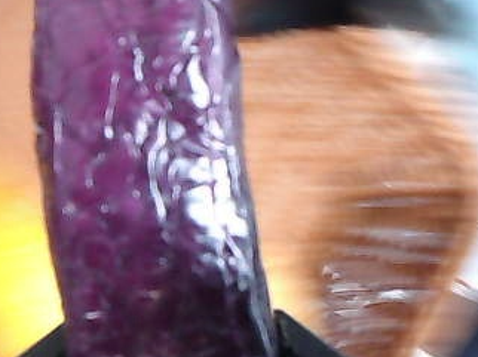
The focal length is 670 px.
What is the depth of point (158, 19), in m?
0.101
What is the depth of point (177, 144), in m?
0.101
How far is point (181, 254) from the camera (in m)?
0.101
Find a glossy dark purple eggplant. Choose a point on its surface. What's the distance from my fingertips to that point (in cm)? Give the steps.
Where the fingertips would meet: pixel (178, 333), depth ≈ 13.3 cm
Glossy dark purple eggplant: pixel (146, 182), depth ≈ 10.0 cm
Forward = object depth - fingertip depth = 10.0 - 13.3 = -3.3 cm
Right of the fingertips ≈ -0.5 cm
Down from the fingertips ≈ -2.9 cm
Total distance = sqrt(forward^2 + right^2 + down^2) = sqrt((-3.3)^2 + (-0.5)^2 + (-2.9)^2) = 4.4 cm
